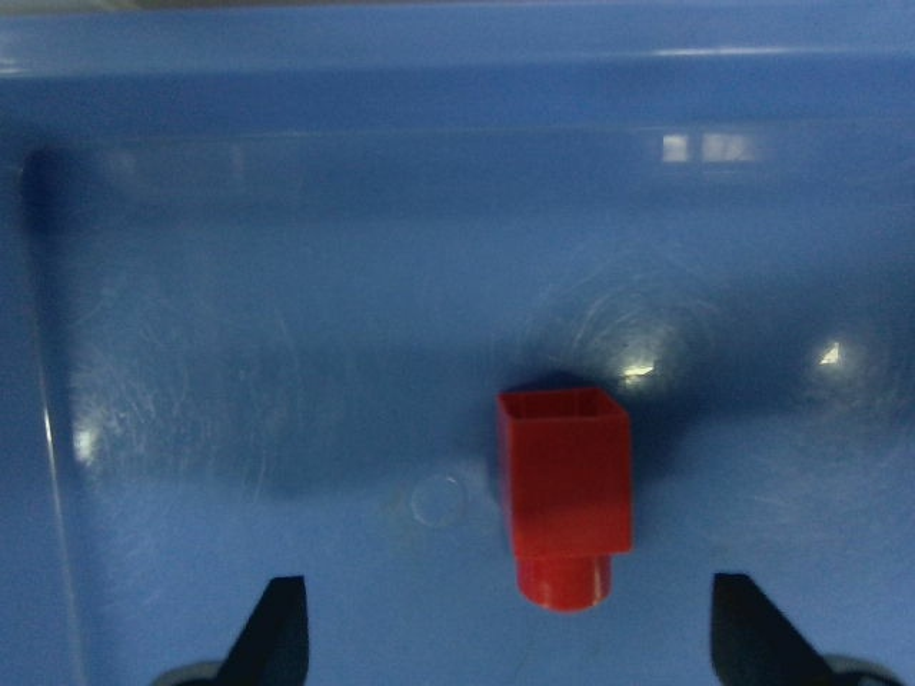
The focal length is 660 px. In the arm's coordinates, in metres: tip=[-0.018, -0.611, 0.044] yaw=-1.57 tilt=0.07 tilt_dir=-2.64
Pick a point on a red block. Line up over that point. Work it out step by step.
Red block: at (564, 439)
Where the gripper would land: (505, 551)
Offset right in the image: about 0.015 m
Offset up in the image: about 0.031 m
Image right, in the arm's axes = (cos(yaw), sin(yaw)) = (cos(-1.57), sin(-1.57)) = (0.001, -1.000)
Image up, in the arm's axes = (-sin(yaw), cos(yaw)) = (1.000, 0.001)
Move = offset right * image right + offset up * image up = 0.015 * (0.001, -1.000) + 0.031 * (1.000, 0.001) = (0.031, -0.015) m
Goal = tip + move = (-0.018, -0.611) + (0.031, -0.015) = (0.013, -0.626) m
Distance to move = sqrt(0.031^2 + (-0.015)^2) = 0.034 m
Lined up before moving (within 0.02 m)? 0.034 >= 0.02, so no
